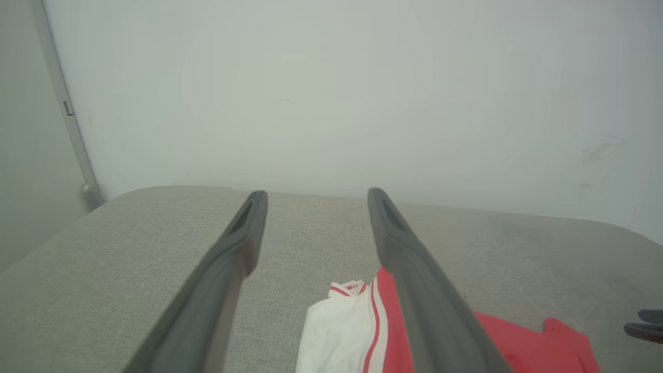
Input: How far is the surface at column 574, row 139 from where the picture was taken, in metres?
Output: 0.640
Input: Does the surface at column 523, row 199 fall at a range of less than 0.4 m from the camera? Return a boolean.
Output: false
Input: Which one's nearer, the surface at column 110, row 130 or the surface at column 155, row 204?
Output: surface at column 155, row 204
Input: How far away from the viewer does the surface at column 440, row 192 sit, in metres?
Output: 0.703
Input: Estimate the distance that separates the surface at column 475, row 184 and the surface at column 251, row 128. [metres]
Output: 0.615
